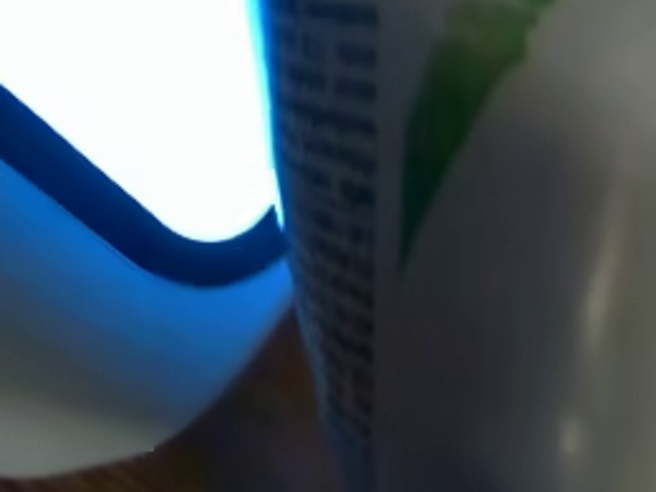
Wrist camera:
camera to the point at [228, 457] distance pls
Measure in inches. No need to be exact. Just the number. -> 8
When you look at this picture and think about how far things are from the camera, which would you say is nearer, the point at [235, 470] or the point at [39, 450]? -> point at [39, 450]
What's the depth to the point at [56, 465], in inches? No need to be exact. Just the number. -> 7
